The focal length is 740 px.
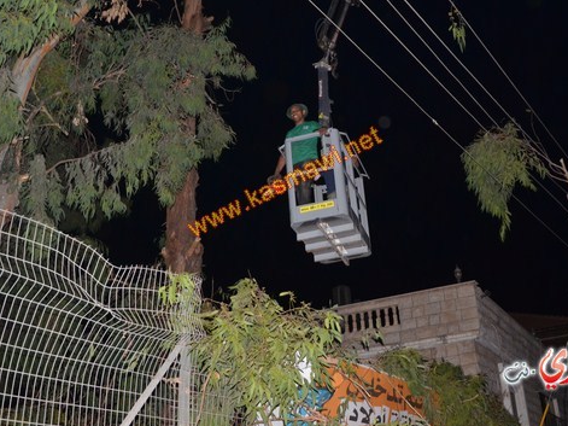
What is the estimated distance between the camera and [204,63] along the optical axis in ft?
41.0

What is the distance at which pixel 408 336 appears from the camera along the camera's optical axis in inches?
674

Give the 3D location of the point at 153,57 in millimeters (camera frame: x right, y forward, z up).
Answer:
(-2136, 12119, 2551)

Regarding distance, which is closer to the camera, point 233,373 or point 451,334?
point 233,373

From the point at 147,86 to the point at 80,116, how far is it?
50.6 inches

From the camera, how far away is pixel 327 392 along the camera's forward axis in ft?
20.7

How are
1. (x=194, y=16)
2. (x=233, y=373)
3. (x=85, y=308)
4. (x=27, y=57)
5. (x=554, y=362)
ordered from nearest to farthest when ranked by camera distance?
(x=85, y=308)
(x=233, y=373)
(x=27, y=57)
(x=194, y=16)
(x=554, y=362)

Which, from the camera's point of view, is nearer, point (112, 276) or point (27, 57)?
point (112, 276)

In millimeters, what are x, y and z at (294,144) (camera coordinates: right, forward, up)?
(157, 10667, 992)

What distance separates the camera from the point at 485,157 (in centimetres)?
1231

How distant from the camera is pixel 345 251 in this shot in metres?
11.0

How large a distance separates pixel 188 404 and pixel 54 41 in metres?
7.25

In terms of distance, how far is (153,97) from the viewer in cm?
1207

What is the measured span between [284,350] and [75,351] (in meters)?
1.40

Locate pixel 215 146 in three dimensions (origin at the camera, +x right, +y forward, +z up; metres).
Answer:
(-1.25, 13.43, 1.20)

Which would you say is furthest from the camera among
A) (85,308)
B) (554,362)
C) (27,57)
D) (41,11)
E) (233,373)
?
(554,362)

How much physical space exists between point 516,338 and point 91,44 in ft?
45.1

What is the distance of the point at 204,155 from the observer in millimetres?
13410

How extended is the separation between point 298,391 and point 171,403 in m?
0.90

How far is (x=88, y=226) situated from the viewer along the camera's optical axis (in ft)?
56.8

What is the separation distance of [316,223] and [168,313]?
5.52 meters

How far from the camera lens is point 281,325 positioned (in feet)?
17.1

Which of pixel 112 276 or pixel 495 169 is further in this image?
pixel 495 169
